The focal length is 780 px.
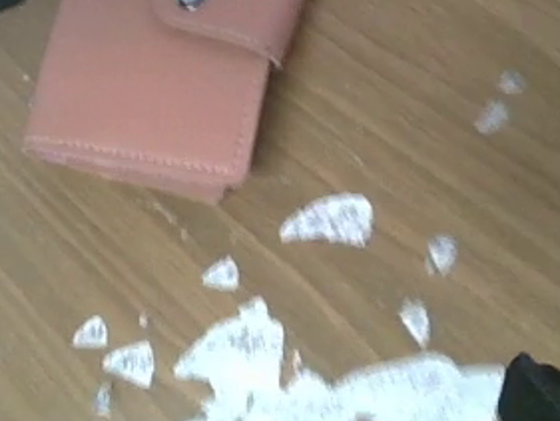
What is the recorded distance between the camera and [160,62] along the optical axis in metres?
0.226

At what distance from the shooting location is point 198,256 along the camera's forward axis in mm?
234

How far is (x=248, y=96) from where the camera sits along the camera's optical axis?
21.9 cm

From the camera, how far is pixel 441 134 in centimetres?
21.6

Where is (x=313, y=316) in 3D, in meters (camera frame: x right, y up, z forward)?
(0.009, -0.029, 0.220)

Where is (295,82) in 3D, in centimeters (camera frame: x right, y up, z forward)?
(0.5, 3.8, 23.3)

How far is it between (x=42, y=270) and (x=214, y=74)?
0.286 feet

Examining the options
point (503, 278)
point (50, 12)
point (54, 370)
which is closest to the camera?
point (503, 278)

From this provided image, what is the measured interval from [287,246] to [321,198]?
17 mm

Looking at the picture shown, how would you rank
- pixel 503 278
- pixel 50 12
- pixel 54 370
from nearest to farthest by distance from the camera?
pixel 503 278
pixel 54 370
pixel 50 12

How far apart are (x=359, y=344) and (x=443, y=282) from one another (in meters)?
0.028

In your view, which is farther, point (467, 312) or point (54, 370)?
point (54, 370)

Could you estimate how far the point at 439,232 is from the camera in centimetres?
21.2

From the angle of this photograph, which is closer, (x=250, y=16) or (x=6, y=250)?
(x=250, y=16)

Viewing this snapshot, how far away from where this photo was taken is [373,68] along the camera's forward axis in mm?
225

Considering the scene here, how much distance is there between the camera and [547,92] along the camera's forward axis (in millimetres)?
209

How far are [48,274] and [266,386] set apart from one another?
0.081 meters

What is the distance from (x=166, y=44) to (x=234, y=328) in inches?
3.34

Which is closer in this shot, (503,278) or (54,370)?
(503,278)

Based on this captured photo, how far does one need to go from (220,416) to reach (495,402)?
7.5 cm

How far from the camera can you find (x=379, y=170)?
220mm

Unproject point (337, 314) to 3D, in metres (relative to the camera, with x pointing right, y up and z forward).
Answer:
(0.016, -0.028, 0.218)

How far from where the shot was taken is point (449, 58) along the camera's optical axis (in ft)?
0.717
